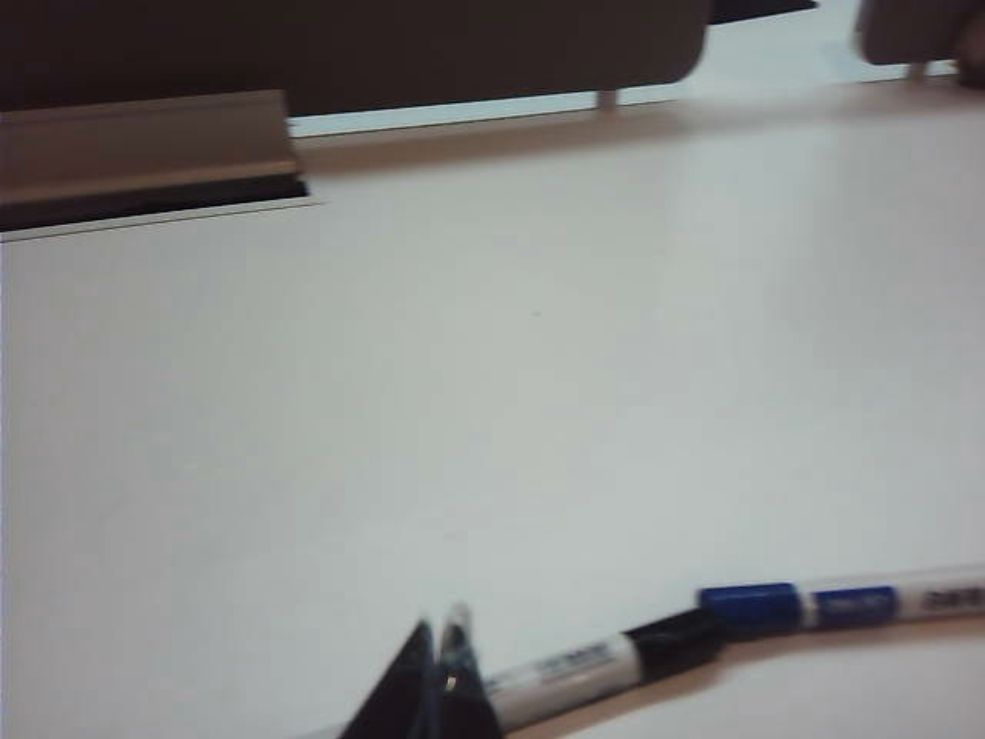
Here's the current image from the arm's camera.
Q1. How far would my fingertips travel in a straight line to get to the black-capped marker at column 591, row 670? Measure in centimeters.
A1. 13.1 centimeters.

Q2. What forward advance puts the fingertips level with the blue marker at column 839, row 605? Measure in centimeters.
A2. 9.9 centimeters.

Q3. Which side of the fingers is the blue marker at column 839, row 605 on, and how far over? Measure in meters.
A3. Right: 0.117 meters.

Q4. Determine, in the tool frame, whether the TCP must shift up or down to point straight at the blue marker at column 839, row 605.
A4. Down.

